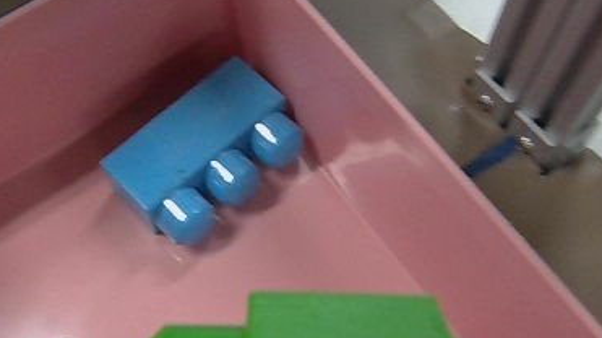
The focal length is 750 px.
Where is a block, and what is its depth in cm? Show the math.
Position in the image: (187, 161)
Edges: (138, 212), (276, 91)
Apparent size = √((276 − 138)² + (212 − 91)²) = 184 px
True size ≈ 9.5 cm
Distance from the camera = focal length × true size ÷ apparent size = 750 × 9.5 ÷ 184 = 38.7 cm
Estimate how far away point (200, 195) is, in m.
0.396
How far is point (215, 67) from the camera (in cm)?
44.2
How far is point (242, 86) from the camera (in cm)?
39.6
